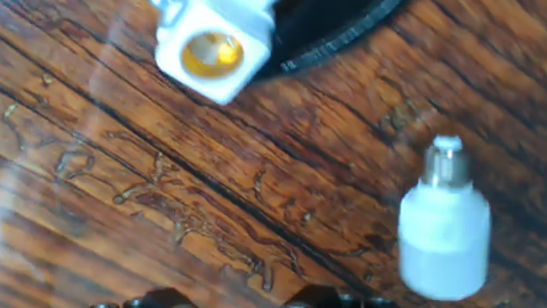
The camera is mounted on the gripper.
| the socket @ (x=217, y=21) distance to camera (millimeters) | 251 |
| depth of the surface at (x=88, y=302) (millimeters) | 444 |
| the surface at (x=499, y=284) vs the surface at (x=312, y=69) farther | surface at (x=499, y=284) |
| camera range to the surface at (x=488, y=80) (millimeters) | 327 |
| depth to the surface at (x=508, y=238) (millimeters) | 406 |
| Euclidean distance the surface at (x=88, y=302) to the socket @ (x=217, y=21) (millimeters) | 278 |
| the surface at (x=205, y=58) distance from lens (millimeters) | 275 |
